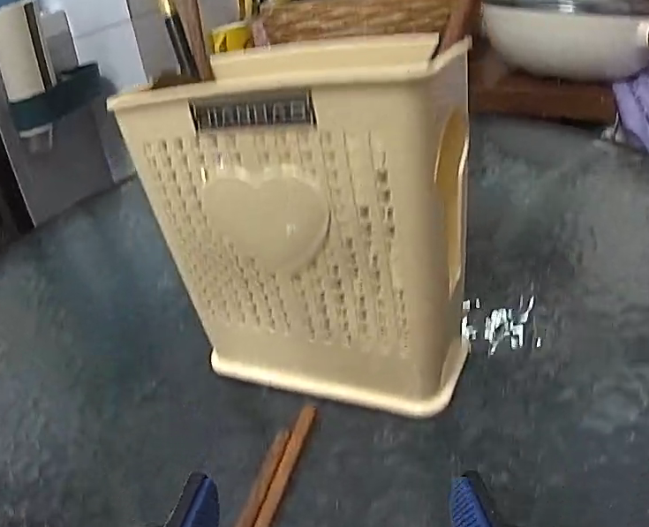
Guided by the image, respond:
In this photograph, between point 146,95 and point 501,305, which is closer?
point 146,95

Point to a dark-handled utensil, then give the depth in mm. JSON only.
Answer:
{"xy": [173, 11], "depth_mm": 250}

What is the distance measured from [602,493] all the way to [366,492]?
10.2 cm

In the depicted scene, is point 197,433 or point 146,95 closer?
point 146,95

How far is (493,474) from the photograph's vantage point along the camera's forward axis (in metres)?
0.210

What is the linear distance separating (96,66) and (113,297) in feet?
2.355

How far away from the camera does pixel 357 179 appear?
0.188 m

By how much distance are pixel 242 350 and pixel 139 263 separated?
0.636ft

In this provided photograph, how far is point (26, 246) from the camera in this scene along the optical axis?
1.714 ft

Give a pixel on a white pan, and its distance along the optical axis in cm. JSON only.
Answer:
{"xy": [562, 29], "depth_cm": 64.7}

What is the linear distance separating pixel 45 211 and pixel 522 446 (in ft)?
3.163

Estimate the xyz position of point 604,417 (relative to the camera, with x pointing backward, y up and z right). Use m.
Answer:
(-0.222, -0.068, 0.131)

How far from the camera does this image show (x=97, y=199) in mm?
594

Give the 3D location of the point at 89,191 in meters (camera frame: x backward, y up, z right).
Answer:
(-1.052, 0.160, -0.484)

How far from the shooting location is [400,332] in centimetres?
22.2

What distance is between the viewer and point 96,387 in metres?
0.304

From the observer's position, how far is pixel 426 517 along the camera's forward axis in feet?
0.649

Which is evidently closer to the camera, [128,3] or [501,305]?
[501,305]

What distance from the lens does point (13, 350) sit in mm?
358
